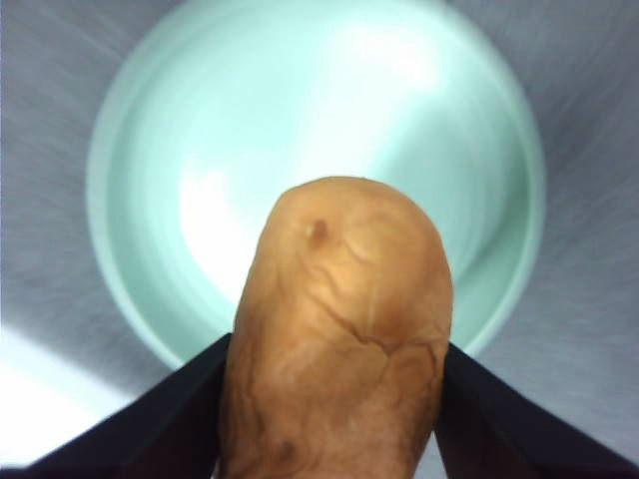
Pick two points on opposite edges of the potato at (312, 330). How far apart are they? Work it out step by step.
Real span ≈ 4.9 cm
Edge pixels: (236, 319), (446, 351)
Span in the image = √((446 − 236)² + (351 − 319)²) = 212 px
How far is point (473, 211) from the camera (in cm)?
22.6
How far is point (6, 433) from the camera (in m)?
0.23
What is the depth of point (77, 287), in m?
0.23
